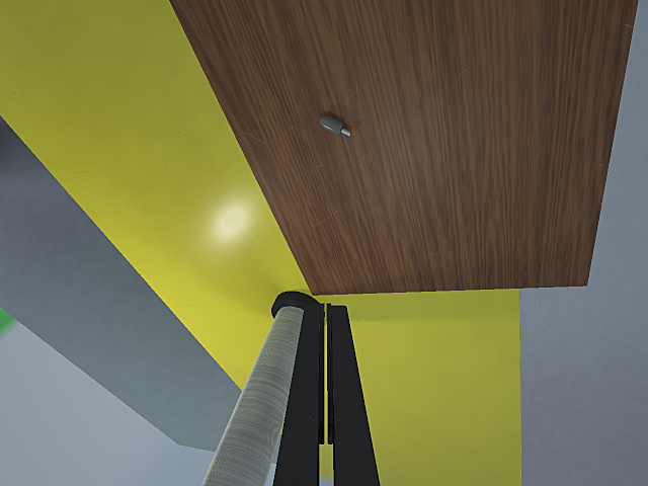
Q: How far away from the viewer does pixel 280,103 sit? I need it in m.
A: 0.340 metres.
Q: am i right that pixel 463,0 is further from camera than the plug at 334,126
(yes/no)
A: no
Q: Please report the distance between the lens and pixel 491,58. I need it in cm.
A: 27.0 centimetres.
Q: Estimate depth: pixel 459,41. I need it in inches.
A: Pixel 459,41 sits about 10.6 inches away.
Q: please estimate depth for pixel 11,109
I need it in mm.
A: Depth: 443 millimetres.
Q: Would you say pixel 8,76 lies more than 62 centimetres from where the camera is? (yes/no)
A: no
